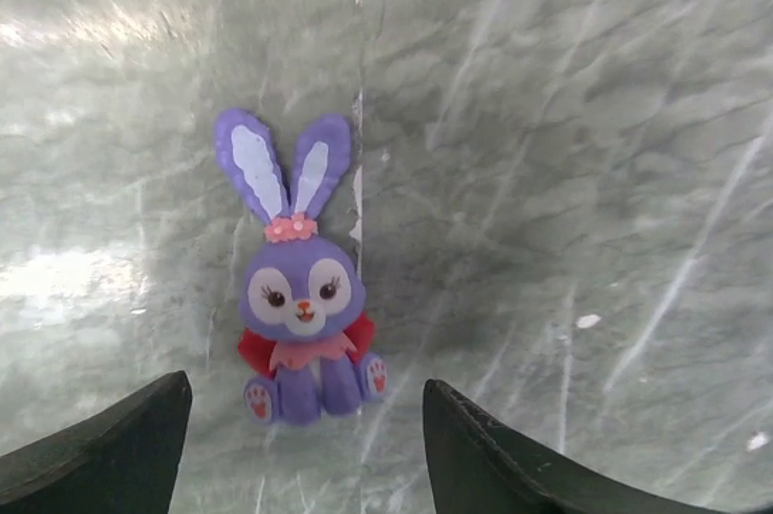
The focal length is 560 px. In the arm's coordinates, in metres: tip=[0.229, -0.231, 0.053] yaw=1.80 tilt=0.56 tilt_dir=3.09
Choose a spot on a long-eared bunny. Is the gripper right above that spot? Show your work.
Long-eared bunny: at (307, 335)
Where the gripper would land: (298, 368)
Error right in the image: about 0.002 m
Error up in the image: about 0.011 m
Image right, in the arm's axes = (cos(yaw), sin(yaw)) = (cos(1.80), sin(1.80)) = (-0.227, 0.974)
Image up, in the arm's axes = (-sin(yaw), cos(yaw)) = (-0.974, -0.227)
Move = error right * image right + error up * image up = 0.002 * (-0.227, 0.974) + 0.011 * (-0.974, -0.227) = (-0.011, -0.001) m
Target = tip + move = (0.229, -0.231) + (-0.011, -0.001) = (0.218, -0.232) m
Length of the move = sqrt((-0.011)^2 + (-0.001)^2) = 0.011 m
Lined up (within 0.02 m)? 0.011 < 0.02, so yes
